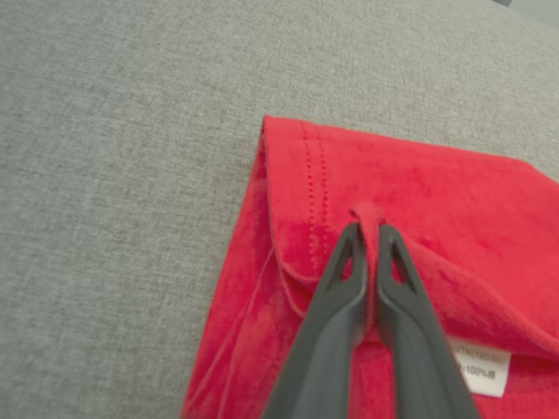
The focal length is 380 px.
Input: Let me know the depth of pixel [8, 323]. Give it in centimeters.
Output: From the viewpoint of this photo, pixel [8, 323] is 10.5 centimeters away.
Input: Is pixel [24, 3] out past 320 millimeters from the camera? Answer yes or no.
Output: no
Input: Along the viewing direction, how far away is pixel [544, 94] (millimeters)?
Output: Relative to the camera, pixel [544, 94] sits at a depth of 206 millimeters.
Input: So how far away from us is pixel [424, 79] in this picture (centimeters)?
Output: Pixel [424, 79] sits 18.9 centimeters from the camera.
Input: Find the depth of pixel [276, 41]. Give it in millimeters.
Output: Measured from the camera, pixel [276, 41] is 182 millimeters away.
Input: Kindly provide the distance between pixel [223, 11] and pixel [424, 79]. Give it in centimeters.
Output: distance from pixel [223, 11] to pixel [424, 79] is roughly 10.4 centimeters
